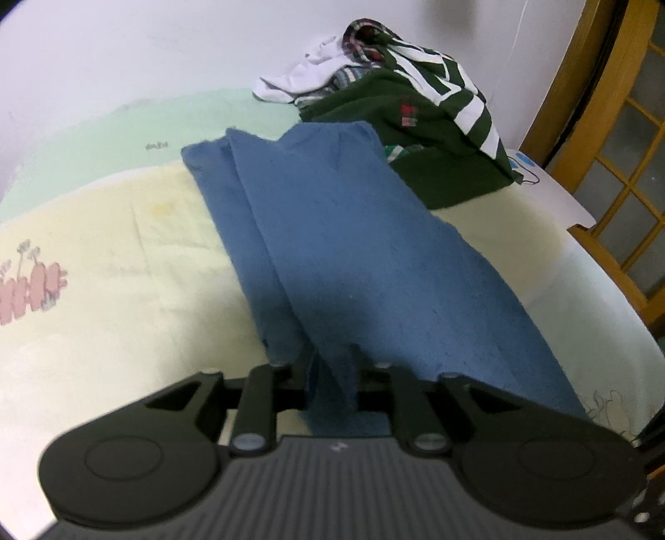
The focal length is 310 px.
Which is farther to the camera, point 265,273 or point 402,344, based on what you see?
point 265,273

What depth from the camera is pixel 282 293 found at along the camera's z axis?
0.621ft

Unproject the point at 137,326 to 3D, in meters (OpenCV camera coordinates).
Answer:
(-0.132, 0.032, 0.166)

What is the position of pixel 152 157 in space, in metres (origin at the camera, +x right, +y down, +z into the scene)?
(-0.219, -0.138, 0.290)

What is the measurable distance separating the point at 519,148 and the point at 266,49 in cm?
123.9

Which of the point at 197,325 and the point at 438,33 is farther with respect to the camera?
the point at 438,33

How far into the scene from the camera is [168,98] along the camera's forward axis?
394 millimetres

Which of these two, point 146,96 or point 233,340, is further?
point 146,96

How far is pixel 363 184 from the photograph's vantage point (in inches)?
11.27

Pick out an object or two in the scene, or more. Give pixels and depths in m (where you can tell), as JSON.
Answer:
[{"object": "wooden-framed door", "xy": [615, 136]}, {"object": "bed sheet", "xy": [103, 290], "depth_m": 0.174}, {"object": "blue knitted garment", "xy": [353, 249], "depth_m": 0.193}]

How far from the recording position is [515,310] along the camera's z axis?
0.192 m

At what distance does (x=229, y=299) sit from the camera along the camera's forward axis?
0.200m

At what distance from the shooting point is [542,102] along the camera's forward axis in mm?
1004

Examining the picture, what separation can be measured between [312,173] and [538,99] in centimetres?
132.3

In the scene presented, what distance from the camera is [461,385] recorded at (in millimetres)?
81

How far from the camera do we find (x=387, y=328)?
0.530 feet

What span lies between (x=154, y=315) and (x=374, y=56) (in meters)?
0.466

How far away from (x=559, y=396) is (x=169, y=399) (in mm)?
220
